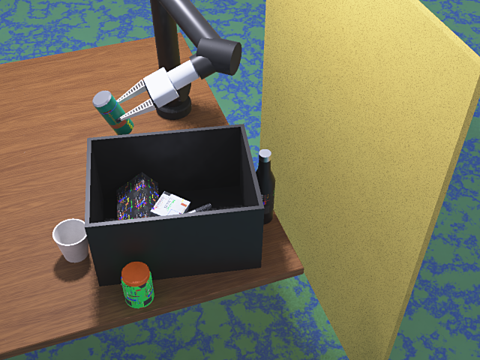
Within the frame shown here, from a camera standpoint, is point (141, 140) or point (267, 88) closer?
point (141, 140)

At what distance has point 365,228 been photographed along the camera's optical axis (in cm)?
200.2

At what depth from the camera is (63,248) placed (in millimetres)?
1534

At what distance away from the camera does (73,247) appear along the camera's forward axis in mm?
1527

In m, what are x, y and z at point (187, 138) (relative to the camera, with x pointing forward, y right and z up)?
(1.627, -0.135, 0.107)

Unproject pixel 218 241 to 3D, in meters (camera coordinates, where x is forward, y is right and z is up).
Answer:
(1.484, -0.050, -0.146)

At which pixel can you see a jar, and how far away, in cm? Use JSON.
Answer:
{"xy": [137, 285], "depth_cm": 142.6}

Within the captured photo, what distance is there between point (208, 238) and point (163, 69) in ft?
1.546

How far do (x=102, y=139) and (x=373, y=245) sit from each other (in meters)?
0.911

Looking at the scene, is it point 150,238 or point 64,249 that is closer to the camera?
point 150,238

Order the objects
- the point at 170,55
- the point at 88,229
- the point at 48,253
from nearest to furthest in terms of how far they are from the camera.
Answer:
1. the point at 88,229
2. the point at 48,253
3. the point at 170,55

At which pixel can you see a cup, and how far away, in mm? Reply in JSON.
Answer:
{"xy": [70, 236], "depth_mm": 1603}

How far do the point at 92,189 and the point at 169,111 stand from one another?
52.7 cm

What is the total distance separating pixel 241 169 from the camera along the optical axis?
1694 mm

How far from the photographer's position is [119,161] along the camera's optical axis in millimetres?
1648

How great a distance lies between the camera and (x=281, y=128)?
256.2cm

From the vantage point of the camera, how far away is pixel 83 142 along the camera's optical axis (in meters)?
1.906

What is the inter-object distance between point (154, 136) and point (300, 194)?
104.3 centimetres

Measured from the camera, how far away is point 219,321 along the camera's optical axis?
8.339 ft
